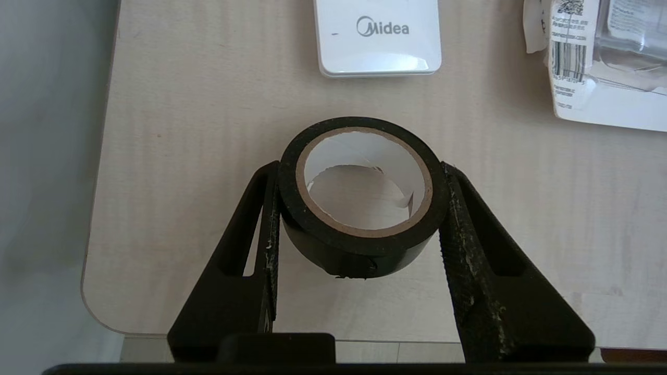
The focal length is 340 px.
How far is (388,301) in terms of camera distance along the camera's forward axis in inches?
6.12

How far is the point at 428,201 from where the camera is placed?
103 millimetres

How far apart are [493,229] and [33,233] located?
0.18 m

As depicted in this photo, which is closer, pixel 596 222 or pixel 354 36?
pixel 354 36

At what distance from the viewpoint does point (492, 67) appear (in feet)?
0.52

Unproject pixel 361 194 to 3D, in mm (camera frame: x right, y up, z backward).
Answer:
(12, -3, -150)

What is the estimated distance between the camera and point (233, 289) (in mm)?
73

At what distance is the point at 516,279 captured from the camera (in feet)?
0.25

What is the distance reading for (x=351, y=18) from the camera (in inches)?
4.96

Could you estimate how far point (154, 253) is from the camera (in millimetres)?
134

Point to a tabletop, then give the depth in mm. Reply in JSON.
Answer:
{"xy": [209, 129], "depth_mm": 136}

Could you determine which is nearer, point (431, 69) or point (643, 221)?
point (431, 69)

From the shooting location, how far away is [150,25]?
0.429ft

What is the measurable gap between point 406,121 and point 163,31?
0.11m

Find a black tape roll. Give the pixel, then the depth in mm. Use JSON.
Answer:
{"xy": [359, 209], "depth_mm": 151}

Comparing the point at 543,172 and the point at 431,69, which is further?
the point at 543,172

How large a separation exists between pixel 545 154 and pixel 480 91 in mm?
48

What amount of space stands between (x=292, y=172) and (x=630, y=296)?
203 mm

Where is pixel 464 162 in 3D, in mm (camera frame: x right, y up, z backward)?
(61, 12, -159)
